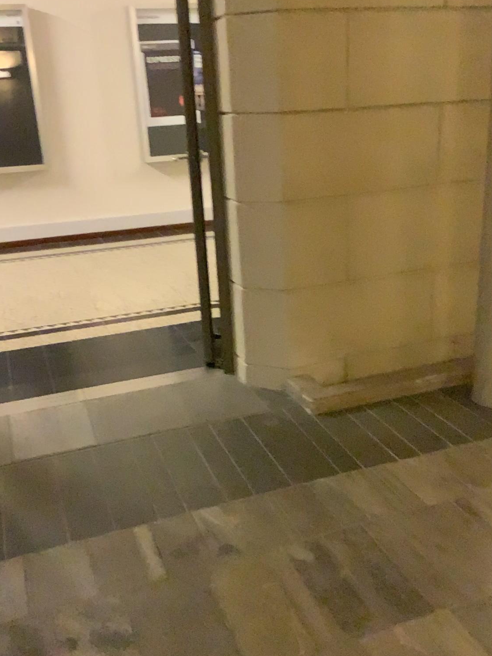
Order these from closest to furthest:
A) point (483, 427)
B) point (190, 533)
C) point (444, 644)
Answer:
1. point (444, 644)
2. point (190, 533)
3. point (483, 427)

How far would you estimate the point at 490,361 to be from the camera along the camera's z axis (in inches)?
121

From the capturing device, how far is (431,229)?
3.45 meters

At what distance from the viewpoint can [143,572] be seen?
7.18 feet

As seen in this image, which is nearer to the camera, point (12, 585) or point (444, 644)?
point (444, 644)

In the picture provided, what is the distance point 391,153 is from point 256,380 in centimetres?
127

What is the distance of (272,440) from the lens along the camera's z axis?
2943 millimetres

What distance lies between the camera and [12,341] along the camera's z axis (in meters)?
4.38

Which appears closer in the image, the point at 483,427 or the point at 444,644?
the point at 444,644

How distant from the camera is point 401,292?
3491 mm

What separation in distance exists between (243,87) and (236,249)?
726 mm

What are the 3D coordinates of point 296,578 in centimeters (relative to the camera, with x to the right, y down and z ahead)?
(15, 76, 213)

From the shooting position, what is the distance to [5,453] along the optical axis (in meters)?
2.94

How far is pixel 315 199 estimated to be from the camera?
3.19 metres

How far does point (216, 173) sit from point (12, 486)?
5.49ft

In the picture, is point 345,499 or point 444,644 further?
point 345,499

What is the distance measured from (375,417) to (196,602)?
1.33 meters

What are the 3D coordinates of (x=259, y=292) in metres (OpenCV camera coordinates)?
(0.07, -0.17, 3.32)

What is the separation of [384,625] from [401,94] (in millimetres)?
2282

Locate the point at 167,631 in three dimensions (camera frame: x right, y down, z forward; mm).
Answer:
(-218, 844, 1955)

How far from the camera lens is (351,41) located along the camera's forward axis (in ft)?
9.88

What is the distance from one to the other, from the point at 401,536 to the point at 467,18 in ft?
7.65

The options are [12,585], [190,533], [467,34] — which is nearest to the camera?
[12,585]
